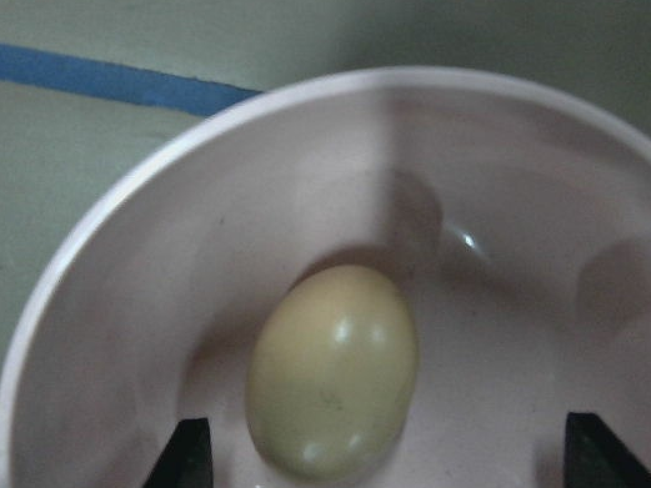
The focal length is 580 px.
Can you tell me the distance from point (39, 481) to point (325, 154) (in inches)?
3.49

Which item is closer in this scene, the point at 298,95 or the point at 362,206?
the point at 298,95

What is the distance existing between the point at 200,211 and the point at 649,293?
102mm

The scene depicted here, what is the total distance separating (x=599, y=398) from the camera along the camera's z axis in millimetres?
146

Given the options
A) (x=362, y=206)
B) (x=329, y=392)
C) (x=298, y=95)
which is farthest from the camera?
(x=362, y=206)

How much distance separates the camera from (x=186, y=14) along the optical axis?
0.156 m

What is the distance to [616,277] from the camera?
13.2 centimetres

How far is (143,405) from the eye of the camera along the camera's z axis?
0.143 metres

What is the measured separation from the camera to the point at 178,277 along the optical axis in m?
0.142

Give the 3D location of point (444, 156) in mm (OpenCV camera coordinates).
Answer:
(28, -21, 136)

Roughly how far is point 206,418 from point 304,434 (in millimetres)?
27

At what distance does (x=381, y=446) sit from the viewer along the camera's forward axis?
142 mm

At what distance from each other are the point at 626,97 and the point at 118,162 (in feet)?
0.485

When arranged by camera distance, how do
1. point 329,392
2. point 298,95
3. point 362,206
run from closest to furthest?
point 298,95 → point 329,392 → point 362,206

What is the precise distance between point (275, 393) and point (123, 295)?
0.041m

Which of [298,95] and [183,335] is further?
[183,335]

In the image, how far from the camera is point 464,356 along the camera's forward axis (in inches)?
6.63

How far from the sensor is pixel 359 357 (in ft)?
0.441

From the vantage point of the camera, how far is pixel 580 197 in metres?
0.126

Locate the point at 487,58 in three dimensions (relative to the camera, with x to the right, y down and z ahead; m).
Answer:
(0.046, -0.053, 0.162)

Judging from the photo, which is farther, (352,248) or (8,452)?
(352,248)

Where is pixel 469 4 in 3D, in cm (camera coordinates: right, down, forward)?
(4.0, -6.7, 15.9)

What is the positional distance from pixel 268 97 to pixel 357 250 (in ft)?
0.239
